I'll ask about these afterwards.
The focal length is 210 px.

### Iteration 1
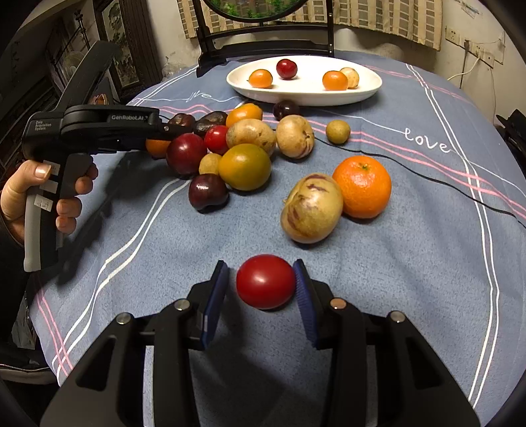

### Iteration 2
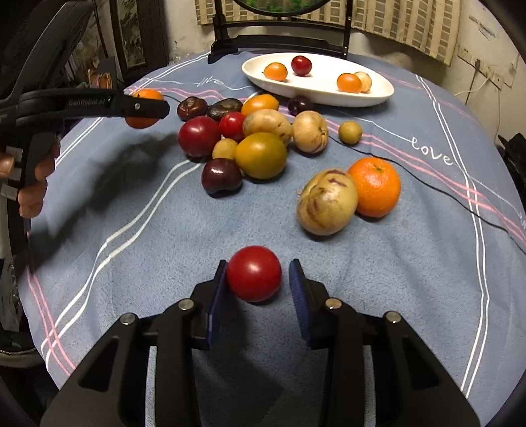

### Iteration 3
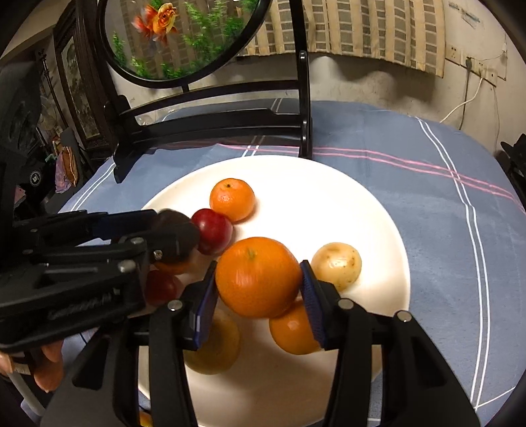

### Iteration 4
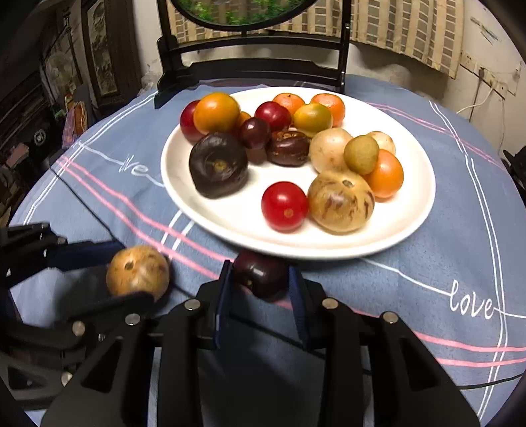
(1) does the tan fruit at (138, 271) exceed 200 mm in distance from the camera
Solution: No
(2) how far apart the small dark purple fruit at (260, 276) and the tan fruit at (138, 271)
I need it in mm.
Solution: approx 70 mm
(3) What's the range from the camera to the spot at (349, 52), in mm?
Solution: Maybe 640 mm.
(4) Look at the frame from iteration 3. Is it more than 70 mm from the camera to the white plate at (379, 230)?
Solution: Yes
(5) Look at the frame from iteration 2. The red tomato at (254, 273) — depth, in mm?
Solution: About 98 mm.
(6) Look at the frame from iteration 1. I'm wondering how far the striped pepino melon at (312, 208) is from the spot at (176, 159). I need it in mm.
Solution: Straight line: 133 mm.
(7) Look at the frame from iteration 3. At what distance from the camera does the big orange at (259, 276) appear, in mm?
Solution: About 89 mm.
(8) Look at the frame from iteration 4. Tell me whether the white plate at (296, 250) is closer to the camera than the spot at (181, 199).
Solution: Yes
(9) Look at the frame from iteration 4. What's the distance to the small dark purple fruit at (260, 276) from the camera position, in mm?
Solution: Roughly 107 mm.
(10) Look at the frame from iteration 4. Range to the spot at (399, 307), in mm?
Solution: It's about 102 mm away.
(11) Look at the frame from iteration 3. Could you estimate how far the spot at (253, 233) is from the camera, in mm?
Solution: Roughly 192 mm from the viewpoint.
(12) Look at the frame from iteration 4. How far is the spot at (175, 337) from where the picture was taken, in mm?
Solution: I'd estimate 57 mm.
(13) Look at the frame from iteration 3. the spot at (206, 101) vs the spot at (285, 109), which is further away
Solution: I think the spot at (206, 101).
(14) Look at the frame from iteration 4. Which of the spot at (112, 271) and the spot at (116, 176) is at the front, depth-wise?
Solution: It's the spot at (112, 271).
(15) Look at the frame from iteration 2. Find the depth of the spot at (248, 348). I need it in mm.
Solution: Roughly 98 mm from the viewpoint.
